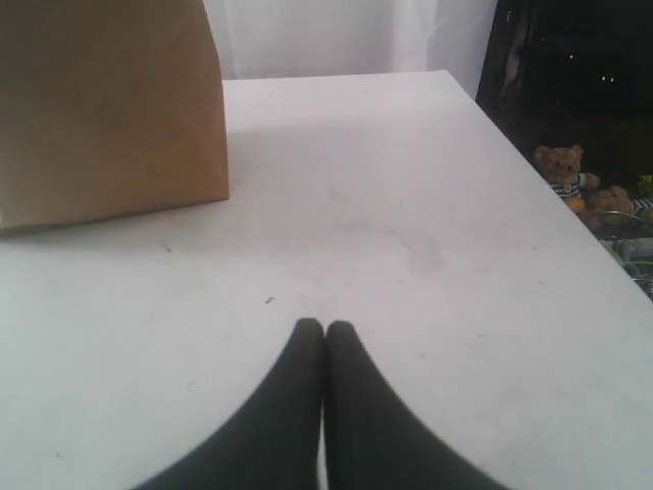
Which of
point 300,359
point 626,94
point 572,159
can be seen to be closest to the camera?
point 300,359

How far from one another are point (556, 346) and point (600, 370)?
0.025 meters

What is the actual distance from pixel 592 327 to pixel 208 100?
1.079 ft

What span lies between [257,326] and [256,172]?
20.3 cm

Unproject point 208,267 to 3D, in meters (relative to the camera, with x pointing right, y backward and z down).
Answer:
(-0.088, -0.379, 0.034)

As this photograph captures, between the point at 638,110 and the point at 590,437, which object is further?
the point at 638,110

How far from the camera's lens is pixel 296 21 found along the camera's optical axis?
2.394ft

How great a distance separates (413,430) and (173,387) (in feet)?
0.816

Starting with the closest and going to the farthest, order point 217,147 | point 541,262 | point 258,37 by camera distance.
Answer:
1. point 541,262
2. point 217,147
3. point 258,37

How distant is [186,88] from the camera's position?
1.286 ft

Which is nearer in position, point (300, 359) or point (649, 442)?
point (300, 359)

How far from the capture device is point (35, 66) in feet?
1.036

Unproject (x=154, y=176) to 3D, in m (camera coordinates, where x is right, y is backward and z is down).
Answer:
(-0.135, -0.399, -0.037)

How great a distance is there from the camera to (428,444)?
7.1 centimetres

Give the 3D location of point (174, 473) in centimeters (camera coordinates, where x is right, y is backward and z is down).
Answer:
(-1.8, -6.1, 3.0)

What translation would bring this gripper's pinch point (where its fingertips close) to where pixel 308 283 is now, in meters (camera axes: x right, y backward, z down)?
(-0.012, -0.241, 0.012)

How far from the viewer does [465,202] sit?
0.439 m

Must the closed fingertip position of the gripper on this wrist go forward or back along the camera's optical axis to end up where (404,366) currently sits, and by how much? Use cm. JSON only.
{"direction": "forward", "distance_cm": 17.8}

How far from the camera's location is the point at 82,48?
1.059ft

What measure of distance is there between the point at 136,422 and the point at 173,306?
0.087 m

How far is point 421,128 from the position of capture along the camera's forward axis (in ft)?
1.848

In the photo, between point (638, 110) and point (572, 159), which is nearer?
point (572, 159)

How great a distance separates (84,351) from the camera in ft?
1.041

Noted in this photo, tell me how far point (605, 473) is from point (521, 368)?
0.066 metres

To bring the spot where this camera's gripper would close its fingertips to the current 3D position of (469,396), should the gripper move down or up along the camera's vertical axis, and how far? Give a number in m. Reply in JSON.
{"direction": "down", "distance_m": 0.065}

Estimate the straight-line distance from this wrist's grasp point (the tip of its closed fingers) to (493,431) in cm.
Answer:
18.5

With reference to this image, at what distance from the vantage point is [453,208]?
0.432 metres
